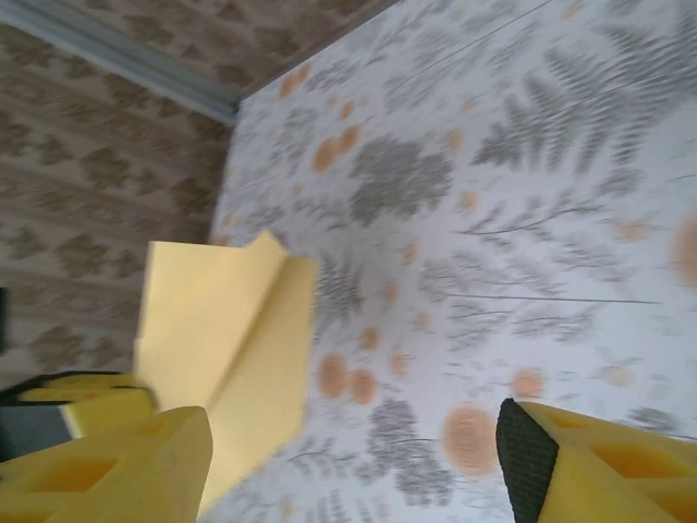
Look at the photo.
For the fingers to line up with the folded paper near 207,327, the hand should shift 3.0 inches left.
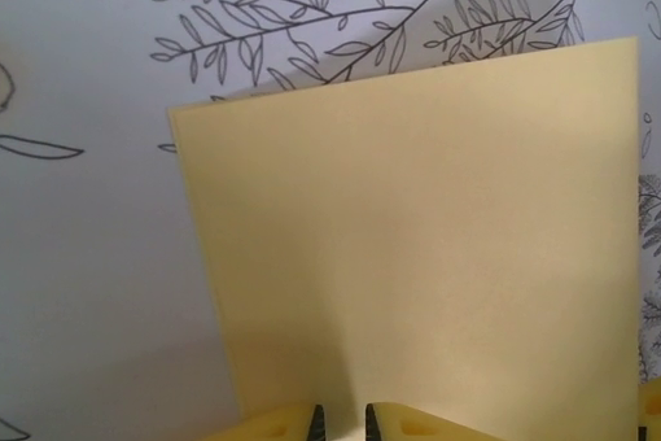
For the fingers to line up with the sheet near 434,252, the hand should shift 0.7 inches right.
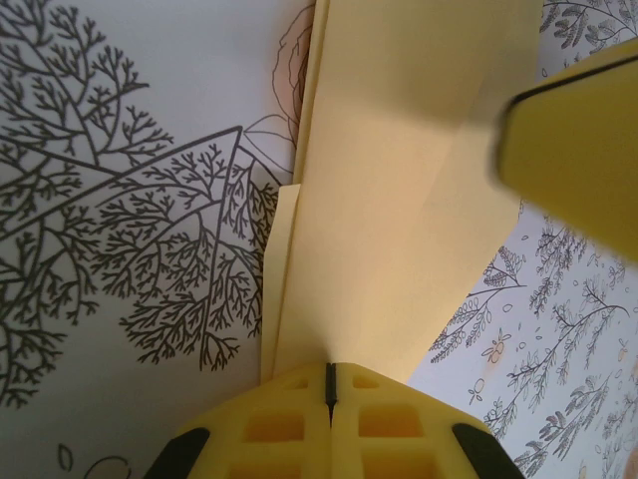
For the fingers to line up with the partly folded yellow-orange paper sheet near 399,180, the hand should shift 0.7 inches right.
